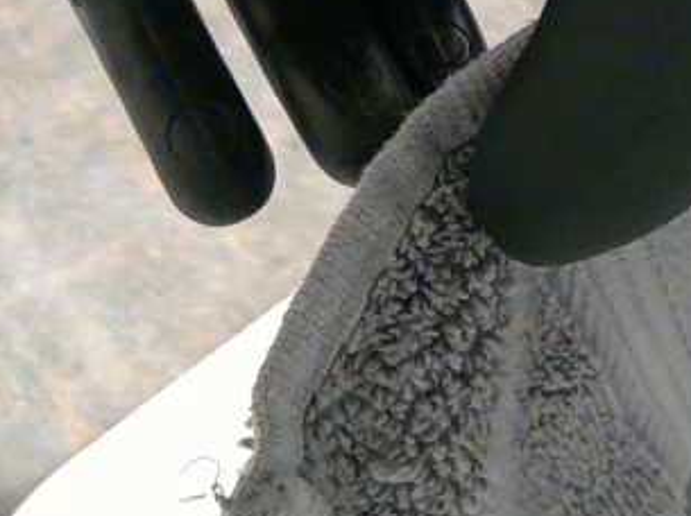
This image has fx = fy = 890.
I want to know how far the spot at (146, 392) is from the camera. 75 cm
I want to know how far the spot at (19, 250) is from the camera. 71 cm
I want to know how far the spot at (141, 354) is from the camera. 74 cm
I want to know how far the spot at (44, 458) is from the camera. 75 cm
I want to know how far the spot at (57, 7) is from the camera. 67 cm
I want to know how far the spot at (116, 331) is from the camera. 73 cm
